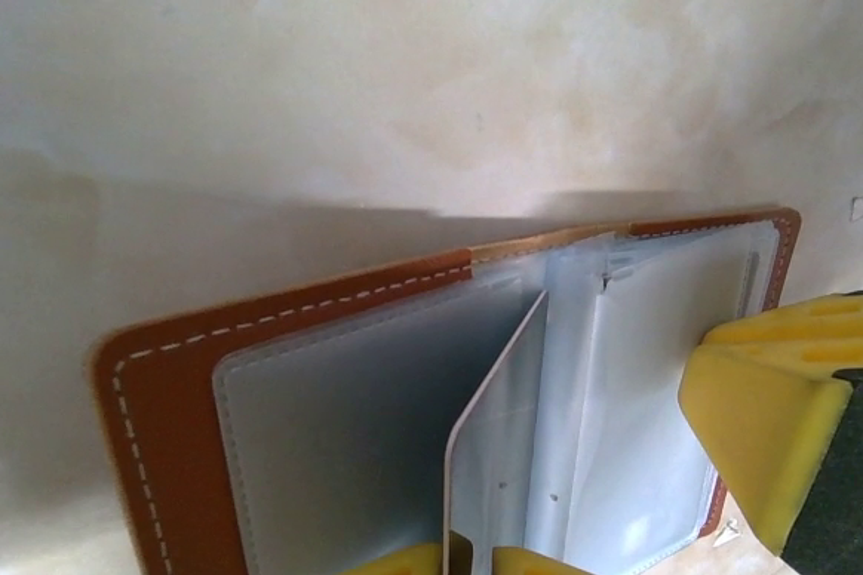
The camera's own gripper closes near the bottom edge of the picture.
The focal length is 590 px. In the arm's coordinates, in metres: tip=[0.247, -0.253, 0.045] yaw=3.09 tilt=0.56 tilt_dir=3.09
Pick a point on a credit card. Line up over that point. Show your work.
Credit card: at (490, 430)
Going straight down, the gripper lands at: (398, 486)
Error right in the image ≈ 0.020 m
Error up in the image ≈ 0.008 m
Image right, in the arm's axes = (cos(yaw), sin(yaw)) = (cos(3.09), sin(3.09)) = (-0.999, 0.052)
Image up, in the arm's axes = (-sin(yaw), cos(yaw)) = (-0.052, -0.999)
Move = error right · image right + error up · image up = 0.020 · (-0.999, 0.052) + 0.008 · (-0.052, -0.999) = (-0.020, -0.007) m
Goal = tip + move = (0.247, -0.253) + (-0.020, -0.007) = (0.227, -0.260) m
Length of the move = √((-0.020)² + (-0.007)²) = 0.021 m
Lined up before the move (within 0.02 m)? 0.021 ≥ 0.02, so no
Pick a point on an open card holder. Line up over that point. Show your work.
Open card holder: at (165, 430)
Going straight down, the gripper lands at: (398, 486)
Error right in the image ≈ -0.037 m
Error up in the image ≈ 0.024 m
Image right, in the arm's axes = (cos(yaw), sin(yaw)) = (cos(3.09), sin(3.09)) = (-0.999, 0.052)
Image up, in the arm's axes = (-sin(yaw), cos(yaw)) = (-0.052, -0.999)
Move = error right · image right + error up · image up = -0.037 · (-0.999, 0.052) + 0.024 · (-0.052, -0.999) = (0.036, -0.026) m
Goal = tip + move = (0.247, -0.253) + (0.036, -0.026) = (0.283, -0.279) m
Length of the move = √(0.036² + (-0.026)²) = 0.044 m
Lined up before the move (within 0.02 m)? 0.044 ≥ 0.02, so no
